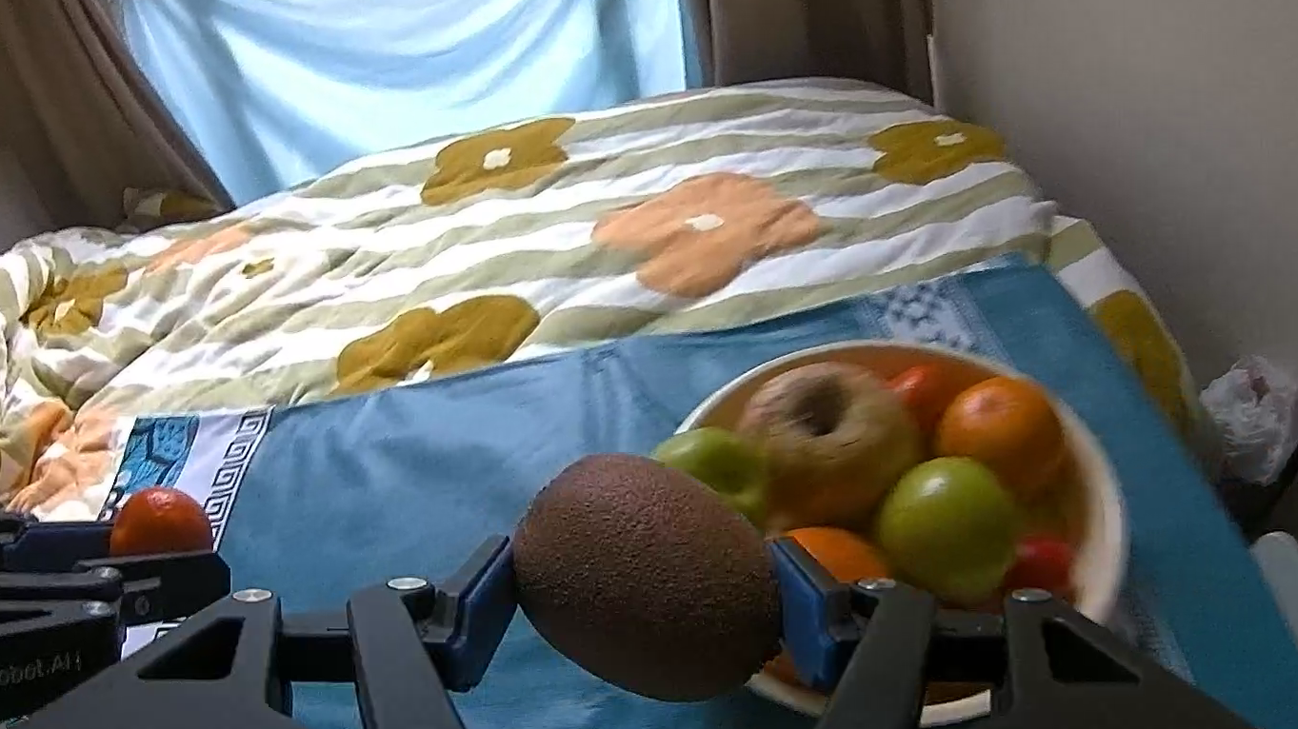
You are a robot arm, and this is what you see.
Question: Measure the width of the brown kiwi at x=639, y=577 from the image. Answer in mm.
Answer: About 54 millimeters.

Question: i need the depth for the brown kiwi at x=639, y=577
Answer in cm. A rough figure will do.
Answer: About 12 centimeters.

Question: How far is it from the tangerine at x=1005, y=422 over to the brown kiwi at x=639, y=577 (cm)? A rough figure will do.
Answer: Somewhere around 22 centimeters.

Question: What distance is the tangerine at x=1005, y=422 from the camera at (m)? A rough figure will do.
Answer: It's 0.27 meters away.

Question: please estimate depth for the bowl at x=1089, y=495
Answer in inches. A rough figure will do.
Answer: I'd estimate 10 inches.

